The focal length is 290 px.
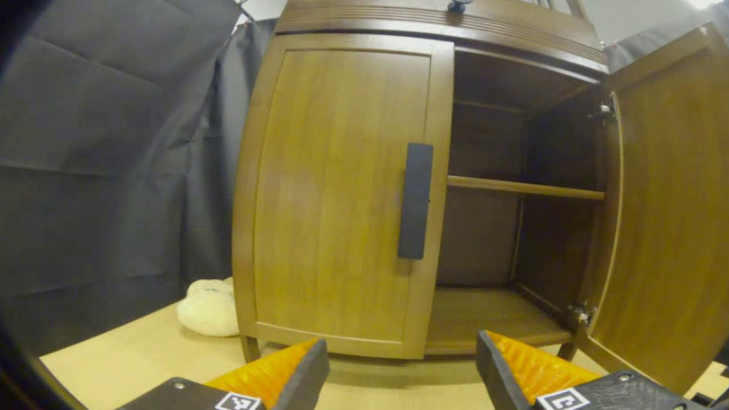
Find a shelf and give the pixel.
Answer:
(523, 187)

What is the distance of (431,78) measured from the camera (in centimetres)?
34.8

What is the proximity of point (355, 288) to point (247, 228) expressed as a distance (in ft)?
0.58

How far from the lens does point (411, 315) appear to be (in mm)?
373

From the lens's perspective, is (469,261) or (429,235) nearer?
(429,235)

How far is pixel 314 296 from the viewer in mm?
383

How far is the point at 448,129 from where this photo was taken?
0.35 meters

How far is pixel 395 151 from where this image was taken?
0.36 m

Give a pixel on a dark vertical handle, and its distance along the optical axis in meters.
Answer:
(415, 201), 0.346 meters

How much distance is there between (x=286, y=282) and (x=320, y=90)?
305 millimetres

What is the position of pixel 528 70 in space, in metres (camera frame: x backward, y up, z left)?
(-0.369, 0.253, -0.266)

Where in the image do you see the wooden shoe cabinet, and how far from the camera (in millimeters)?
(439,13), 345 millimeters

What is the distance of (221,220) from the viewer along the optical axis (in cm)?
109.4

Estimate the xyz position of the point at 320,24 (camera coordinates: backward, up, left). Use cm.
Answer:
(-35.4, 30.9, 7.5)

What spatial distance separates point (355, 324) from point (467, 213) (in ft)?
1.62

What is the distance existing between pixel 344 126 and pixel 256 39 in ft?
3.44

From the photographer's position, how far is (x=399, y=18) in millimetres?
347

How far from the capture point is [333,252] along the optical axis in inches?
14.78

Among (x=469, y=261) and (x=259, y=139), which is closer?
(x=259, y=139)
